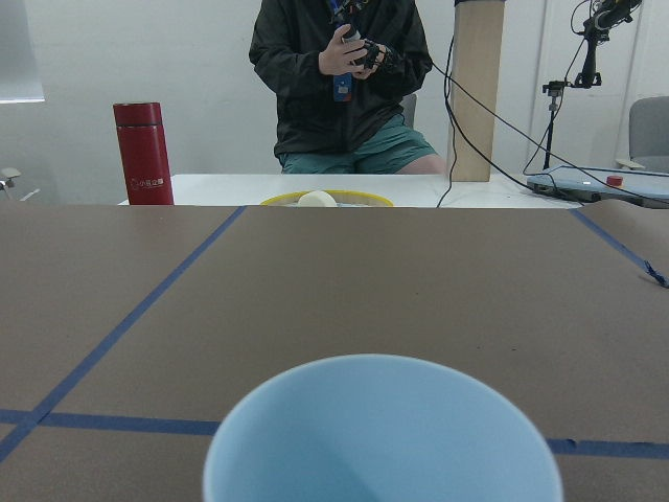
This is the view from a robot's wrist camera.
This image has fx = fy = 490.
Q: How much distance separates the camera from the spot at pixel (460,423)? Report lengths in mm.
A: Estimated at 133 mm.
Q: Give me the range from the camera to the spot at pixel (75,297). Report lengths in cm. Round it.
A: About 38 cm from the camera.
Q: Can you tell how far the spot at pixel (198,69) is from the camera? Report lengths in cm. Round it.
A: 234 cm from the camera.
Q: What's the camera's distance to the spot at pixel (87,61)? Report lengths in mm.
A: The depth is 2344 mm.
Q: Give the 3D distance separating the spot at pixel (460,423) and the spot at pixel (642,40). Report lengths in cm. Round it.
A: Best guess: 265 cm.
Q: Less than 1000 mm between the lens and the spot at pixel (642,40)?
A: no
